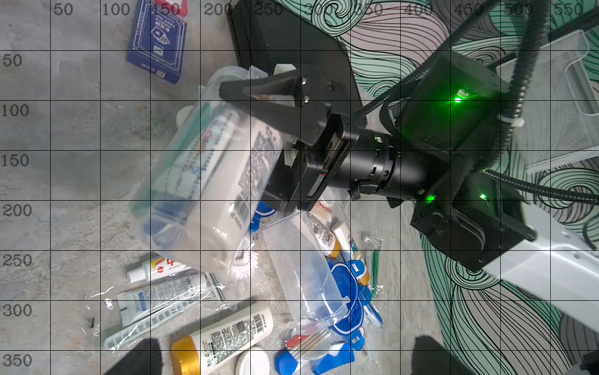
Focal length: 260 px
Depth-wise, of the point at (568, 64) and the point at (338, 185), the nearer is the point at (338, 185).
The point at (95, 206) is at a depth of 23.9 cm.
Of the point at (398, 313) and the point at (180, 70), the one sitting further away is the point at (398, 313).
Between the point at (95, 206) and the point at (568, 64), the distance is 97.6 cm.
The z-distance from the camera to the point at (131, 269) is 24.7 cm.
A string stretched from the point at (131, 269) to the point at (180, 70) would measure 23.4 cm.
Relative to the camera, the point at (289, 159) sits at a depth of 23.5 cm.
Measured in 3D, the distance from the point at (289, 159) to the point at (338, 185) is 4.9 cm.
